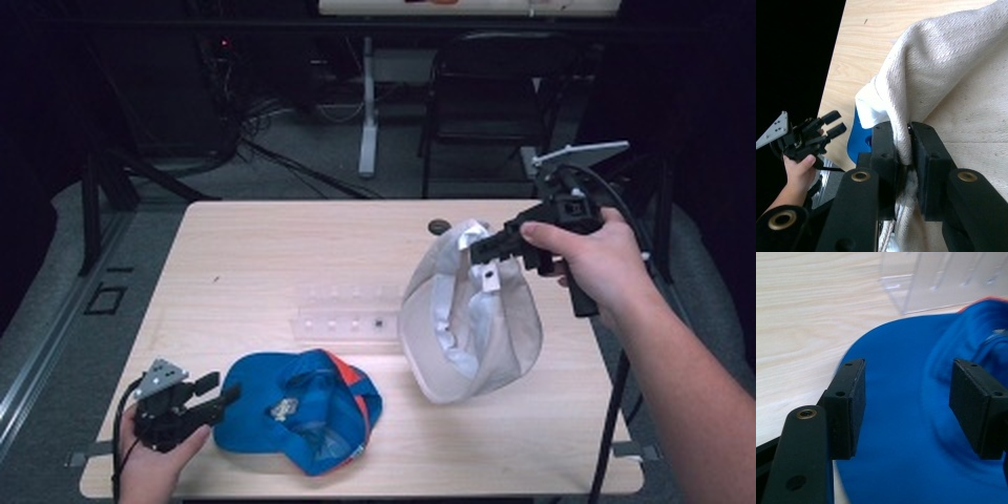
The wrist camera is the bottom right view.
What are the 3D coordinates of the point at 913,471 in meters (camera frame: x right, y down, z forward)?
(0.020, 0.062, 0.148)

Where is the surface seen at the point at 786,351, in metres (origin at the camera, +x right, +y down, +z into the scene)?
(-0.078, -0.022, 0.191)

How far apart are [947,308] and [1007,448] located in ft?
0.696

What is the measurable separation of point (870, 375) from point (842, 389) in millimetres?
78

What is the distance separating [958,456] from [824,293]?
0.199 meters

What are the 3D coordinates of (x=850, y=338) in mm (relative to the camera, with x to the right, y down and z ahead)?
(-28, -36, 209)

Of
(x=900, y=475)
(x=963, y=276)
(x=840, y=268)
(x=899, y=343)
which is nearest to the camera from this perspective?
(x=900, y=475)

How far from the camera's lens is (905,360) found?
171 millimetres

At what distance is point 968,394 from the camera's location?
9.0 centimetres

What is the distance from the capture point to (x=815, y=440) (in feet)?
0.205

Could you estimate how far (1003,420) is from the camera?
77mm

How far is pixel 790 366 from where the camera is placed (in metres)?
0.184

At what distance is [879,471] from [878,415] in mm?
37

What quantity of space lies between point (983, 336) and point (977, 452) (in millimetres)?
135

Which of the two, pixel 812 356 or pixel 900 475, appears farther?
pixel 812 356

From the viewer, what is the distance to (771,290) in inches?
8.99

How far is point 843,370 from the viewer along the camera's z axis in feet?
0.332

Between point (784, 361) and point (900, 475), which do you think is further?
point (784, 361)

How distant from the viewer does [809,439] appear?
6.3 cm

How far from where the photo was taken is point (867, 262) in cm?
28.3

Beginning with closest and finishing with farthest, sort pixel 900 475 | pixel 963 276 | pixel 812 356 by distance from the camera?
pixel 900 475 < pixel 812 356 < pixel 963 276

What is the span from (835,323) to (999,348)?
14.8 cm

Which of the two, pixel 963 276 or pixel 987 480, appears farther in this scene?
pixel 963 276
